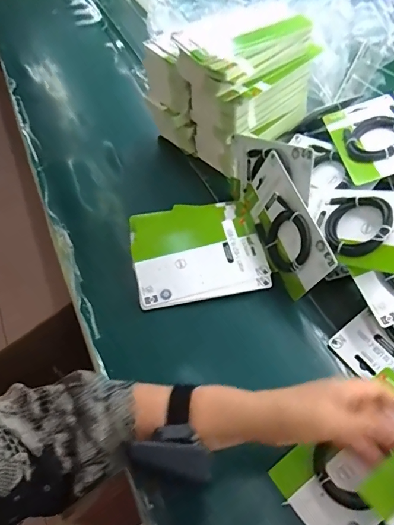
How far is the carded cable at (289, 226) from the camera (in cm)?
56.3
